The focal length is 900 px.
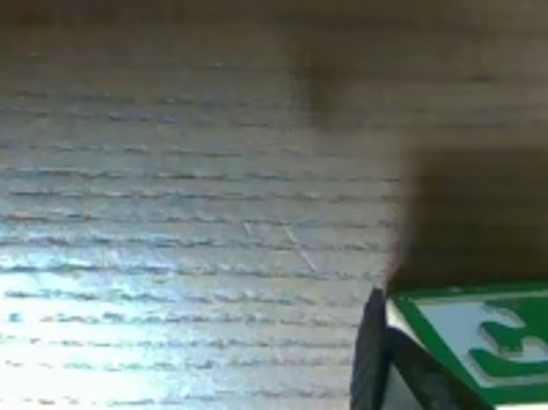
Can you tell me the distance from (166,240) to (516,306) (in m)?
0.049

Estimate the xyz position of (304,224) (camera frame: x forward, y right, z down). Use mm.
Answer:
(130, 4, 2)

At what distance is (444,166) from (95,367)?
58 millimetres

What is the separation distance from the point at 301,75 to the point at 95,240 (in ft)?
0.120

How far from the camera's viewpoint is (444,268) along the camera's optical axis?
0.449 feet

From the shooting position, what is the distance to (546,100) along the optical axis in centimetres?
13.1

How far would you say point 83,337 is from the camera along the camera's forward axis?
12.9 cm

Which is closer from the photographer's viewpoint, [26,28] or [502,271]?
[26,28]

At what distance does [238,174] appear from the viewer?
125 millimetres

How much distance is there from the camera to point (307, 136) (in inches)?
4.94

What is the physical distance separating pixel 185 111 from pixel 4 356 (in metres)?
0.044

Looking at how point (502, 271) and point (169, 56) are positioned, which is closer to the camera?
point (169, 56)

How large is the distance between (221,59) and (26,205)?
1.32 inches

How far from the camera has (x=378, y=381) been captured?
9.1cm

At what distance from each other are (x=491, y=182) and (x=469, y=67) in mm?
17

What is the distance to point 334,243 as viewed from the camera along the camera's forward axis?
0.433 feet

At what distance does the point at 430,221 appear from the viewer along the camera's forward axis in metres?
0.134

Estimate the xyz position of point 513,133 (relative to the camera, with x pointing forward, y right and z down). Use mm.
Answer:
(132, 33, -10)

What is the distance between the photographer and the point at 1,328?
126 millimetres

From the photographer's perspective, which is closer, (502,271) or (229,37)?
(229,37)

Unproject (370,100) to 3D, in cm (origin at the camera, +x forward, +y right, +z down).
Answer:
(12.6, 1.3, -1.5)
